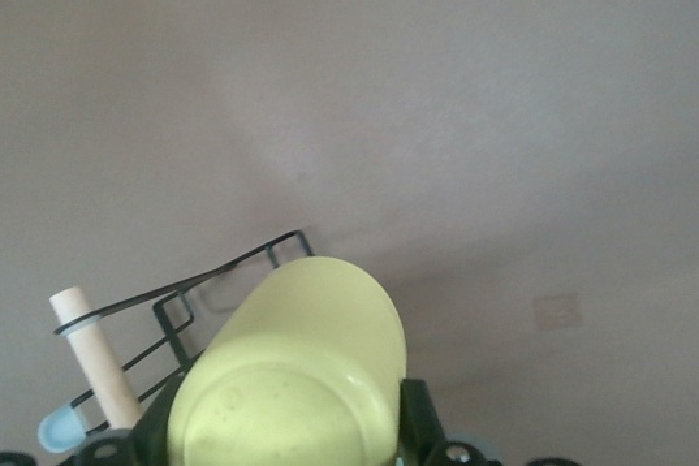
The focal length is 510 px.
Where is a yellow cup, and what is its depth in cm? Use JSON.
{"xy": [285, 411], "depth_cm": 12.0}
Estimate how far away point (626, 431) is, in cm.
33.8
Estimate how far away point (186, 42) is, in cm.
38.2
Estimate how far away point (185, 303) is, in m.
0.388
